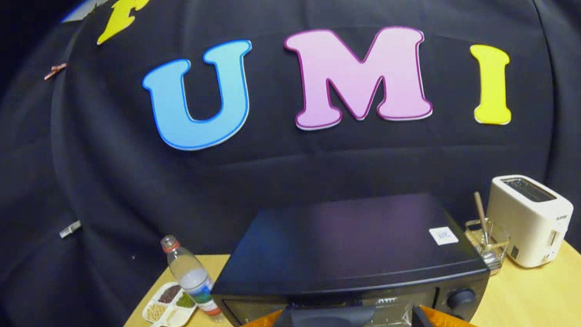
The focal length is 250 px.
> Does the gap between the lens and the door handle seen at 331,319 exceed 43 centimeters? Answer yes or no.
no
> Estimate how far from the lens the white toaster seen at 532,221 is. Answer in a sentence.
It's roughly 29.0 centimeters from the lens.
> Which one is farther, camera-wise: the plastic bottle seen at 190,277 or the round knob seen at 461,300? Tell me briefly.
Looks like the plastic bottle.
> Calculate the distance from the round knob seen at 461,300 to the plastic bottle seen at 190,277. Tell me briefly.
Roughly 40.4 centimeters in a straight line.
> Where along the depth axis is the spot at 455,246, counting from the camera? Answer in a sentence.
It's 23.0 centimeters away.
